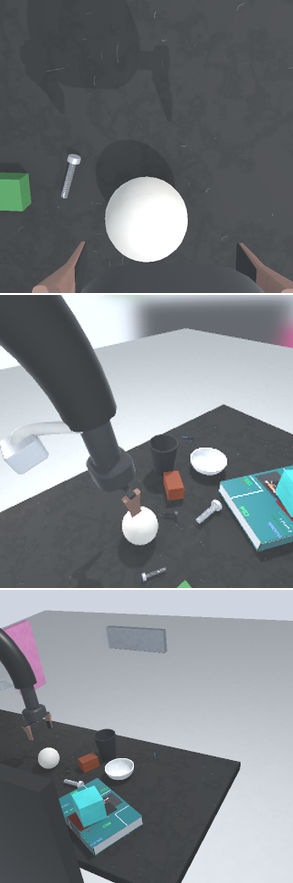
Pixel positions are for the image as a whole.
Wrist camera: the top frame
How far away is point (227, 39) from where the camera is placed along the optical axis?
235 mm

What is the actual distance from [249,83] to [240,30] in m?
0.042

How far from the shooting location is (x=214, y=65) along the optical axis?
0.240 meters

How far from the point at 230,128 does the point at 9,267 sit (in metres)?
0.260

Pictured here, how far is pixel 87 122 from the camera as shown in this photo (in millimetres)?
259

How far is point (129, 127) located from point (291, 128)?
0.445 feet

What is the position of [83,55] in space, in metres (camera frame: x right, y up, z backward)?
(-0.053, 0.076, -0.246)

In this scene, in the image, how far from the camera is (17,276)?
305 millimetres

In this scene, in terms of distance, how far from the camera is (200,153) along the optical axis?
0.849 ft

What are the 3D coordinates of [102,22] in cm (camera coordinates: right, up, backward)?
(-3.6, 10.0, -23.8)

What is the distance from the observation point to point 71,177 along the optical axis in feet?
0.871

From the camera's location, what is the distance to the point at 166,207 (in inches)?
8.44

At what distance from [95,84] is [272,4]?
0.151 meters

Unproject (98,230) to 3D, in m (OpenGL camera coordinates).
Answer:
(-0.046, -0.082, -0.284)

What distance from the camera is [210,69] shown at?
0.241m

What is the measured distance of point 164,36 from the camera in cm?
23.8
